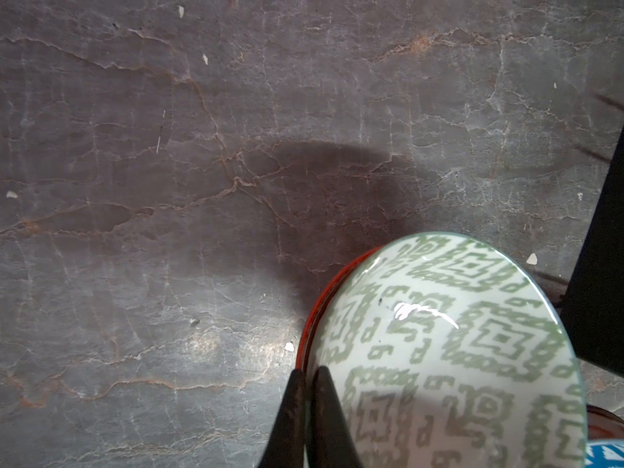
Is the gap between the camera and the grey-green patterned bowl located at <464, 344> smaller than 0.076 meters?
No
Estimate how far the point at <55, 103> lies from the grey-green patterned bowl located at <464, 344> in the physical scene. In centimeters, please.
Just about 26.4 centimeters.
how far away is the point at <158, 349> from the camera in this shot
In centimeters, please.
Looks like 17.0 centimeters.
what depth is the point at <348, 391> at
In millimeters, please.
The depth is 124 millimeters.
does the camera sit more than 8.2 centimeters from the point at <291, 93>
Yes
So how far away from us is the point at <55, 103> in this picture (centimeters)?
Somewhere near 15.4 centimeters.
